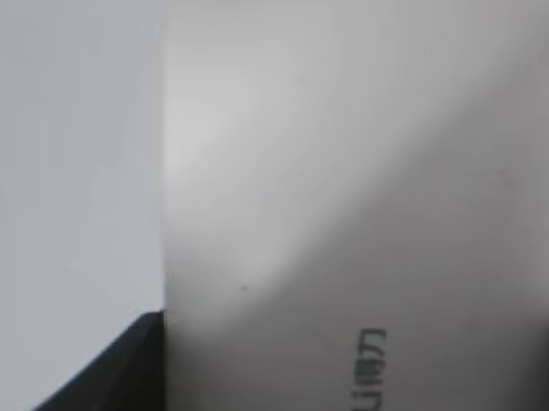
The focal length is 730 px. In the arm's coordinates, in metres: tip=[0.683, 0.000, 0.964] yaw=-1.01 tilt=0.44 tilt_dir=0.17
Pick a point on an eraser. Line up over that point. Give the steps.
Eraser: at (362, 322)
Spot straight below the gripper: (362, 359)
Gap right in the picture ≈ -0.003 m
Gap up in the picture ≈ 0.010 m
Picture right, in the arm's axes = (cos(yaw), sin(yaw)) = (cos(-1.01), sin(-1.01)) = (0.532, -0.847)
Picture up, in the arm's axes = (-sin(yaw), cos(yaw)) = (0.847, 0.532)
Move = gap right × picture right + gap up × picture up = -0.003 × (0.532, -0.847) + 0.010 × (0.847, 0.532) = (0.007, 0.008) m
Target = tip + move = (0.683, 0.000) + (0.007, 0.008) = (0.690, 0.008) m
Length of the move = √(0.007² + 0.008²) = 0.011 m
Lined up before moving (within 0.02 m)? 0.011 < 0.02, so yes
